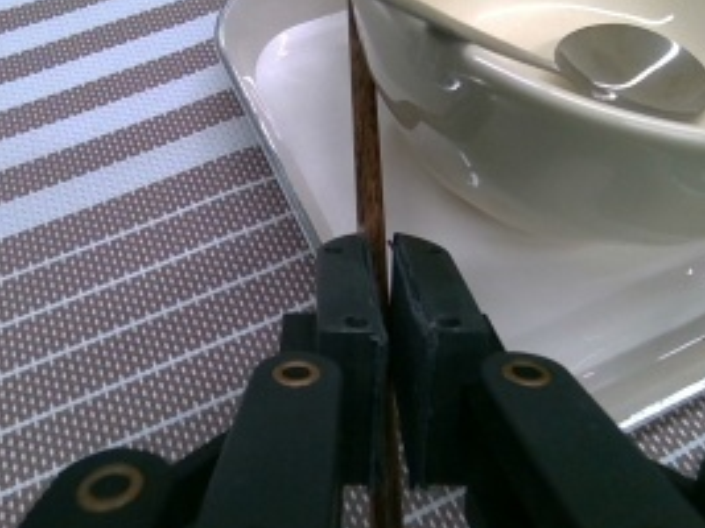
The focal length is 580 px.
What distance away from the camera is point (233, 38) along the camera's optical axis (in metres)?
0.160

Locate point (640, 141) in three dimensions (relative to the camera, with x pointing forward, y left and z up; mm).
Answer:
(79, -39, 17)

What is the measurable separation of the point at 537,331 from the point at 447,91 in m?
0.066

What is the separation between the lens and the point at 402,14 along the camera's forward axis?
0.086 meters

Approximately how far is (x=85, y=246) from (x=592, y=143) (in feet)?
0.391

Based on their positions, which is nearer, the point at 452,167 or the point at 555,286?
the point at 452,167

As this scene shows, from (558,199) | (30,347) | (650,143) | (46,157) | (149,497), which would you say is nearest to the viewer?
(149,497)

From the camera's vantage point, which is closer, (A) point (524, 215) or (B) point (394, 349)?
(B) point (394, 349)

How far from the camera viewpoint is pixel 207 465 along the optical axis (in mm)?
67

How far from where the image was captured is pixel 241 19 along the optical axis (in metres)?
0.163

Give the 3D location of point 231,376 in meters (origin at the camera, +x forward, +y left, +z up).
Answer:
(0.128, 0.027, -0.025)

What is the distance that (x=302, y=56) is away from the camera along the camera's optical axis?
17.3cm

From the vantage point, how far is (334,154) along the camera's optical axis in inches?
6.15

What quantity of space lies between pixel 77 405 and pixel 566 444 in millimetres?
105

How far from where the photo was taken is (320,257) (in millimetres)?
97

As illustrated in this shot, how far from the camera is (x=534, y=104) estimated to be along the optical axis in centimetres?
8.1
